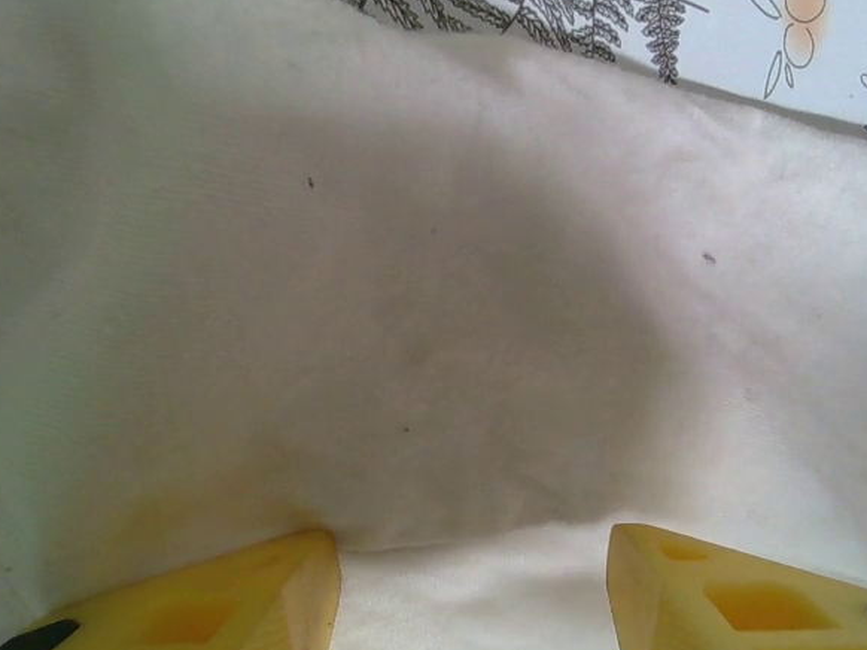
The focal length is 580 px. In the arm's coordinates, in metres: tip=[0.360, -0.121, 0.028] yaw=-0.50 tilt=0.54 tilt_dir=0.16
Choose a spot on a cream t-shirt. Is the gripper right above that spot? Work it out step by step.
Cream t-shirt: at (425, 278)
Going straight down, the gripper lands at: (441, 521)
Offset right in the image ≈ -0.003 m
Offset up in the image ≈ 0.044 m
Image right, in the arm's axes = (cos(yaw), sin(yaw)) = (cos(-0.50), sin(-0.50)) = (0.878, -0.479)
Image up, in the arm's axes = (-sin(yaw), cos(yaw)) = (0.479, 0.878)
Move = offset right × image right + offset up × image up = -0.003 × (0.878, -0.479) + 0.044 × (0.479, 0.878) = (0.018, 0.040) m
New position = tip + move = (0.360, -0.121) + (0.018, 0.040) = (0.378, -0.081) m
Distance to move = √(0.018² + 0.040²) = 0.044 m
Lined up (within 0.02 m)? 0.044 ≥ 0.02, so no
